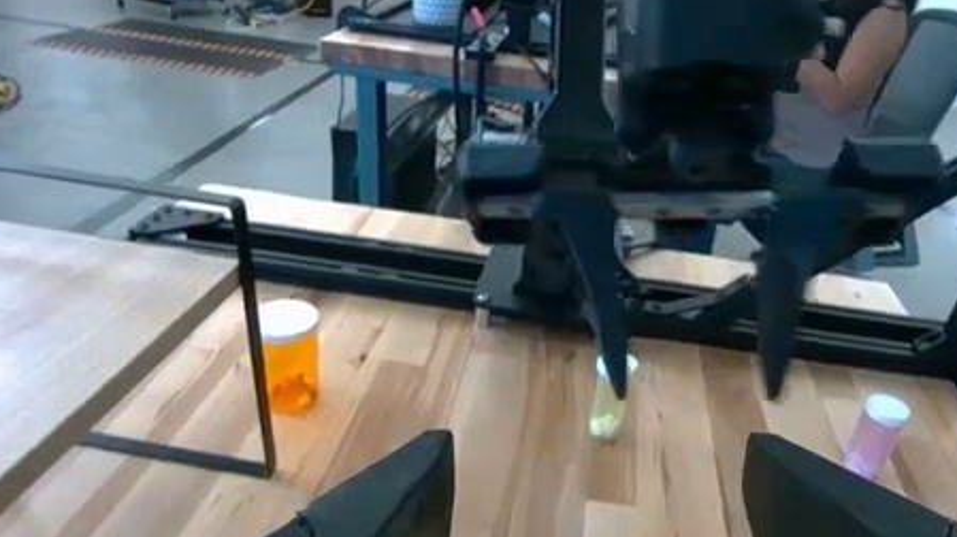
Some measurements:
Does the end effector need a leftward or rightward shift to align with the yellowish medicine bottle seen at x=286, y=316?
left
To get my fingers lined up with the pink bottle seen at x=883, y=416, which way and how far do I move sideways? In meters, please. Leave out the unit. Positive means left.
-0.201
How far past the fingertips, in the pointing direction, is the pink bottle seen at x=883, y=416? In meters, please. Leave out the unit.
0.301
Given the gripper's current pointing direction, how far ahead of the fingertips is the yellowish medicine bottle seen at x=286, y=316? In meters, please. Leave out the unit.
0.333
